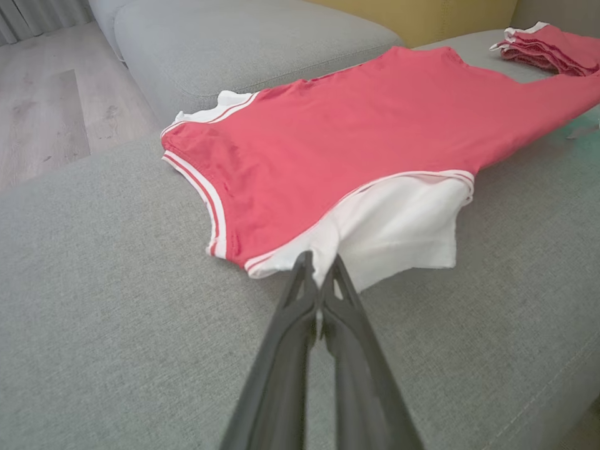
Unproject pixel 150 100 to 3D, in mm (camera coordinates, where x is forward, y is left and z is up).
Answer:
(889, 419, 350)

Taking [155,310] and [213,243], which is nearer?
[155,310]

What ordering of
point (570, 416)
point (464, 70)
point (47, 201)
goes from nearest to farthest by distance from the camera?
point (570, 416)
point (47, 201)
point (464, 70)

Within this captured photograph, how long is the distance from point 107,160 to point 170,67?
0.40 metres

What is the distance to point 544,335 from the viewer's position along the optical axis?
189 mm

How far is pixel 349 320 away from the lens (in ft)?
0.25

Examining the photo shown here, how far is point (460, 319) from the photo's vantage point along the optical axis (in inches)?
7.77

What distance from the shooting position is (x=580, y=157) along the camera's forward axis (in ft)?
0.95

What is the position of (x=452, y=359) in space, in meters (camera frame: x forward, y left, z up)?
(0.183, -0.097, -0.085)

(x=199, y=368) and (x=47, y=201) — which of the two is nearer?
(x=199, y=368)

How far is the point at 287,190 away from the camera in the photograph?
0.28 metres

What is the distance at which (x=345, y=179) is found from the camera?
278 millimetres

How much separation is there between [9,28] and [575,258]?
12.604ft

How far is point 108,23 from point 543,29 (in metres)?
1.74

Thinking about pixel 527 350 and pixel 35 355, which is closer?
pixel 527 350

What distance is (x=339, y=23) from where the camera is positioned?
0.75 m

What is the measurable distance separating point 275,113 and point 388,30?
0.56 m

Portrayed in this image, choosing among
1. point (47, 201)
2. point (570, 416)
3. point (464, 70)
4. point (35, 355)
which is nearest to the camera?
point (570, 416)

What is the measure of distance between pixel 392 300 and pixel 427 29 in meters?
0.77

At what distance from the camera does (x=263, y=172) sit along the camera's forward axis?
0.30m

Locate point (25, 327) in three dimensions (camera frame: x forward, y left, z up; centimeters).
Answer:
(22.3, 20.0, -7.5)

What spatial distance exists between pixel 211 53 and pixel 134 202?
1.606ft

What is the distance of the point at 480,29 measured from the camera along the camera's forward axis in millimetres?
733
